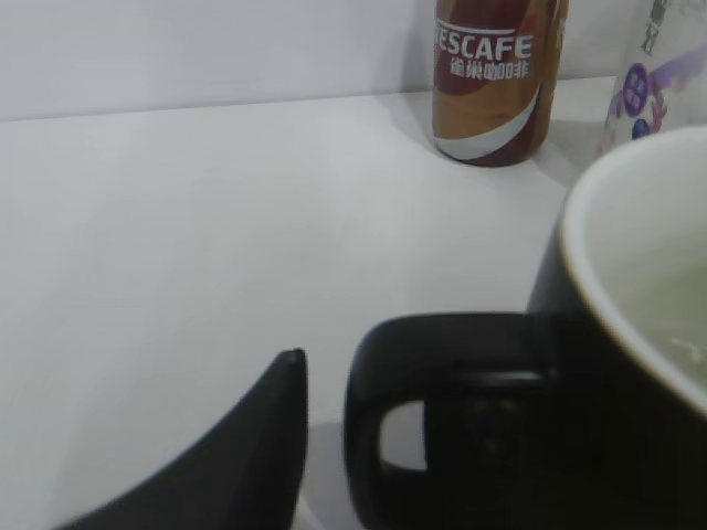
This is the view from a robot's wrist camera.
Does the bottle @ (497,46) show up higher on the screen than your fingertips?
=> yes
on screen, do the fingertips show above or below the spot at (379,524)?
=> above
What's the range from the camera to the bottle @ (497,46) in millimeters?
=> 227 millimeters
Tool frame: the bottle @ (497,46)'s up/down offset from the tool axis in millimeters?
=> 72 millimeters up
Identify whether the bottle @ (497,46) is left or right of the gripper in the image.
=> right
